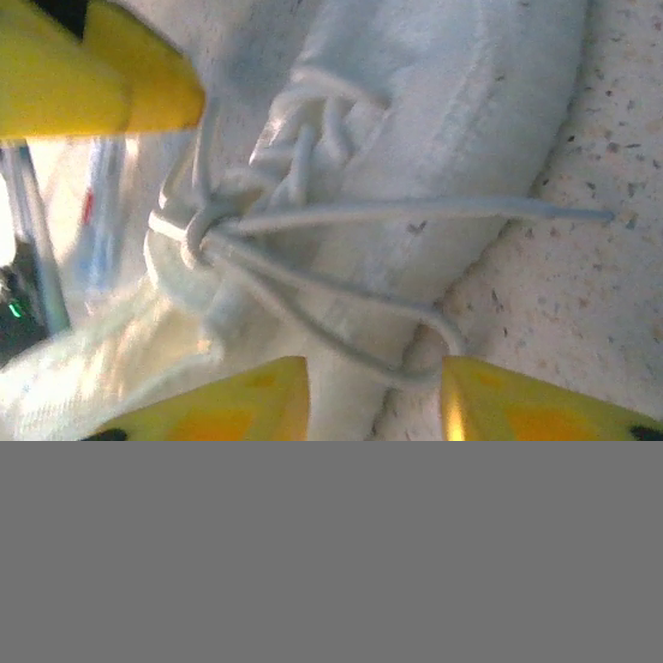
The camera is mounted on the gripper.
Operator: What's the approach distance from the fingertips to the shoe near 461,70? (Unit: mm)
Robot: 62
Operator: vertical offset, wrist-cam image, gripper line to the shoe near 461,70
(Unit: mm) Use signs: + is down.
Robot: -49
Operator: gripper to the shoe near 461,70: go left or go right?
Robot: right
